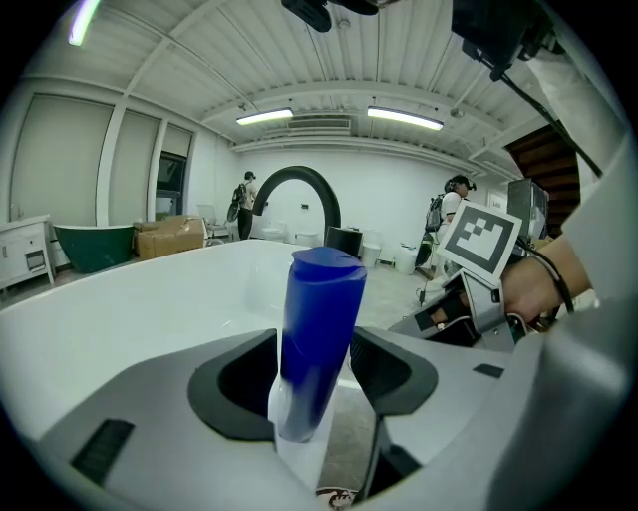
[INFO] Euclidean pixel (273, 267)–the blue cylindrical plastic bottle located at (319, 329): 3.2 feet
